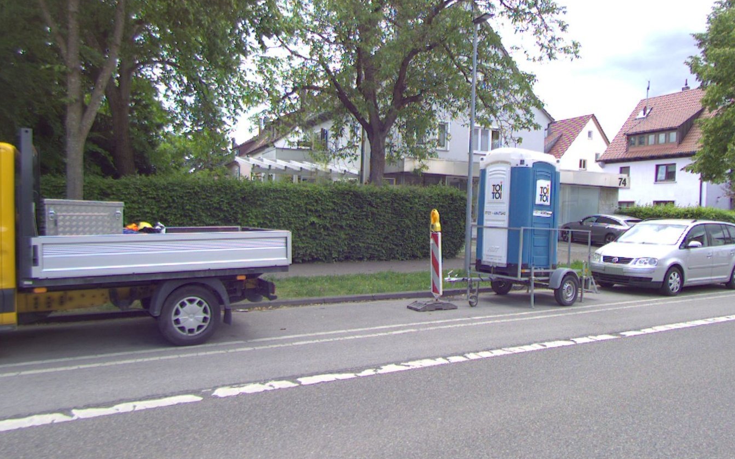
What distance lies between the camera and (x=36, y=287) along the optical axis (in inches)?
219

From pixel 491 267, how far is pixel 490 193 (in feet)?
4.34

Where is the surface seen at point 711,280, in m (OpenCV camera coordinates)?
(8.70, 1.23, 13.64)

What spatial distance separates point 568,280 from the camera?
9.95 m

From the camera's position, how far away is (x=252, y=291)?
7218 mm

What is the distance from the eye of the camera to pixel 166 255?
613 cm

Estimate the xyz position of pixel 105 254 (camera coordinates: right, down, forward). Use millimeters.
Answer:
(-2803, 256, 5815)

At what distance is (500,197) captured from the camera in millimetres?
9843

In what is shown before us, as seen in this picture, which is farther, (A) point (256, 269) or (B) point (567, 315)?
(B) point (567, 315)

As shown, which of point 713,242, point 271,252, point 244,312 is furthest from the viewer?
point 713,242

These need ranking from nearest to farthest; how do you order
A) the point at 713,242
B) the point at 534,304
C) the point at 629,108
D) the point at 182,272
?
1. the point at 182,272
2. the point at 534,304
3. the point at 713,242
4. the point at 629,108

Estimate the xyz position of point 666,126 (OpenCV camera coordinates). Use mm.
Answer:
(24417, -8076, 43817)

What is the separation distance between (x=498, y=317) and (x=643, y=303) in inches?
133

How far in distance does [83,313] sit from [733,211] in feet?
94.1

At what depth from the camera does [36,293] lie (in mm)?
5968

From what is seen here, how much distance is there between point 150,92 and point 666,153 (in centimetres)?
3986

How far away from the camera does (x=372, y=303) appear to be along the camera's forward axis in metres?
9.18

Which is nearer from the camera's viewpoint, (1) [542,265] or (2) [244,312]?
(2) [244,312]

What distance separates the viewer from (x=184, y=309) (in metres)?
6.25

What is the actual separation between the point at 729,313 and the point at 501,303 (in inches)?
143

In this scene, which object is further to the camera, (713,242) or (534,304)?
(713,242)

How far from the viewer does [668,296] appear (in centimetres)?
1081

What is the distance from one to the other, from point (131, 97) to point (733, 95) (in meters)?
22.8
